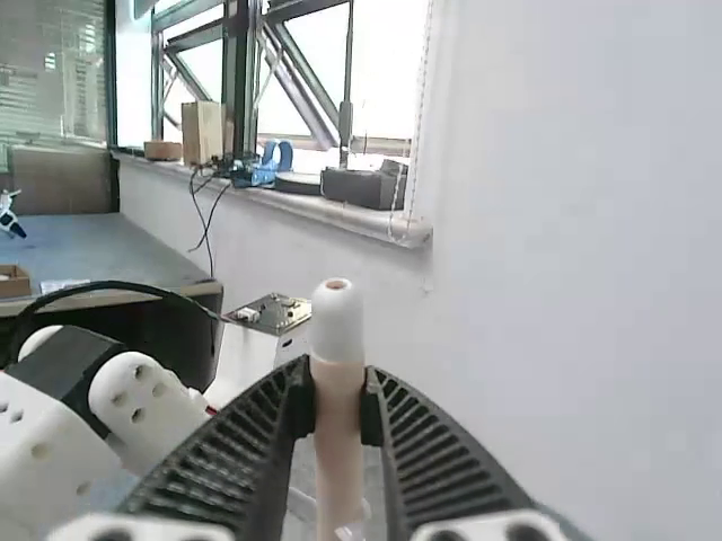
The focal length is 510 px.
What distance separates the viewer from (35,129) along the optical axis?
1780 mm

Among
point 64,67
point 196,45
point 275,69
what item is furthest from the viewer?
point 64,67

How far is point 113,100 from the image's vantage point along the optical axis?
6.135 ft

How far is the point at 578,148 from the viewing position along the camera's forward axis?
504 millimetres

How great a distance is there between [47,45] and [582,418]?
2.02m

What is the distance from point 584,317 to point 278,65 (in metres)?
0.93

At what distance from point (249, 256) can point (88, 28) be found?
1.33m

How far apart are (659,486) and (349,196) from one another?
532 millimetres

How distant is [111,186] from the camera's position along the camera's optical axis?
1845 mm

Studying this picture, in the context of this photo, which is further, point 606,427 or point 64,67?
point 64,67

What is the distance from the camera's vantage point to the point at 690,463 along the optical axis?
0.44m

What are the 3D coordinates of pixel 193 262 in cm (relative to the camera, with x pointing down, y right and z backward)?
(-2.3, -44.3, -126.4)

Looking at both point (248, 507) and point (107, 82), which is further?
point (107, 82)

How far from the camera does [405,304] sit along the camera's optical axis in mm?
704

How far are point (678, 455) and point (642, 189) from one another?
23.9 cm

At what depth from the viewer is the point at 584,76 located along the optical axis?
0.49 metres

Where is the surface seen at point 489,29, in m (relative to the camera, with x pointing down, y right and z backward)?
(-0.271, 0.131, -0.573)

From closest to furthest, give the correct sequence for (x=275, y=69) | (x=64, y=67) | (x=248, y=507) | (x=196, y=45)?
(x=248, y=507)
(x=275, y=69)
(x=196, y=45)
(x=64, y=67)

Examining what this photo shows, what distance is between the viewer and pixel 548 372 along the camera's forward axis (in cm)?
54.5

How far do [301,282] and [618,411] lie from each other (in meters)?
0.56

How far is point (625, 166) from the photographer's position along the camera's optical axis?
47.1cm

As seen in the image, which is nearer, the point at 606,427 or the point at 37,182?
the point at 606,427

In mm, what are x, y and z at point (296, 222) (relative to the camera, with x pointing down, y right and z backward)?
(-87, -135, -904)
